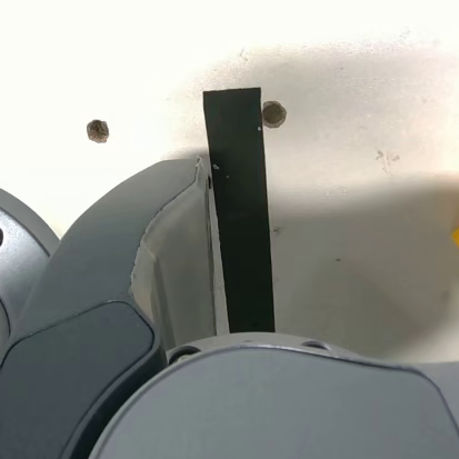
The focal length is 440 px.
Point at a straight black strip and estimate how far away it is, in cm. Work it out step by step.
Pixel: (232, 110)
Edges: (217, 212), (267, 209)
Span in the image = sqrt((267 - 217)^2 + (212 - 209)^2) = 50 px
True span: about 1.9 cm
Distance = focal length * true span / span in the image = 440 * 1.9 / 50 = 16.7 cm
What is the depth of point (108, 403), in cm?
6.3
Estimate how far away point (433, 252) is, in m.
0.165
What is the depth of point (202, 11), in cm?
14.0
